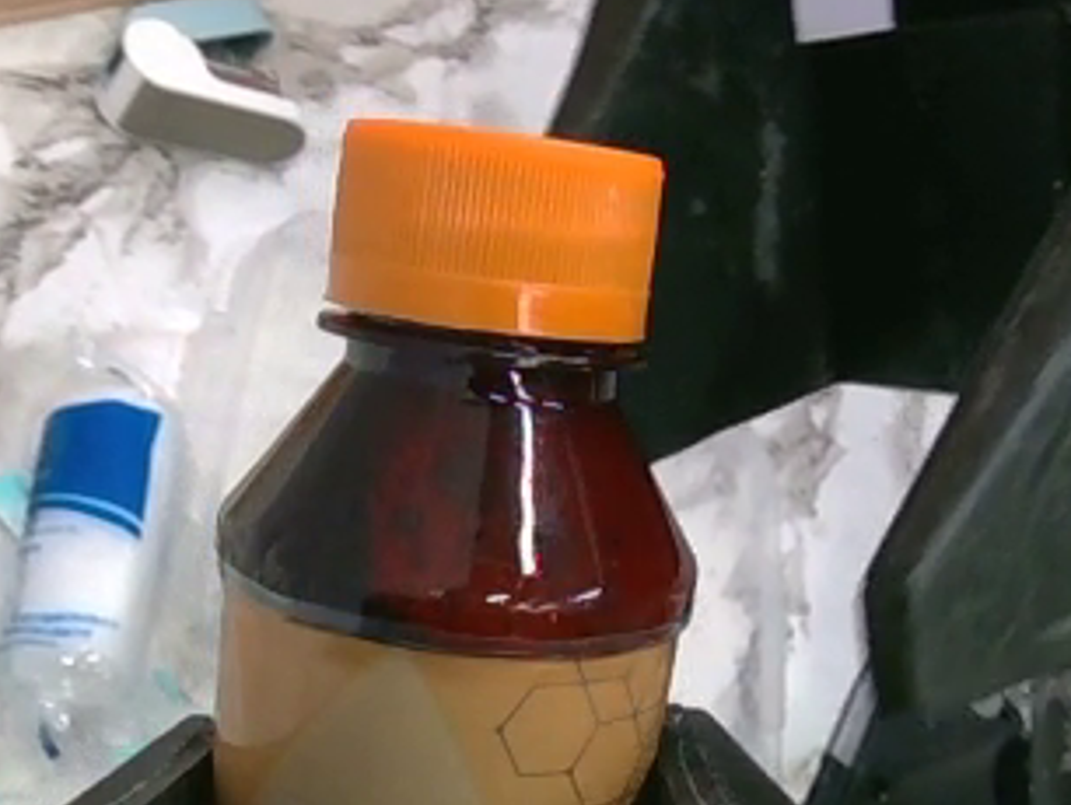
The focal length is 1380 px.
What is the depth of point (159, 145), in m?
0.436
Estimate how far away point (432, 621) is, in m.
0.109
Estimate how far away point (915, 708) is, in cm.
10.3
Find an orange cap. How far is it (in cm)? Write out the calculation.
Pixel: (467, 229)
Opposite edges: (339, 214), (651, 250)
Span in the image = √((651 − 339)² + (250 − 214)²) = 314 px
Physical span ≈ 2.6 cm
Depth = focal length × physical span / span in the image = 1380 × 2.6 / 314 = 11.4 cm
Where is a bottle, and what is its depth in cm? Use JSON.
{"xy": [460, 572], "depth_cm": 10.9}
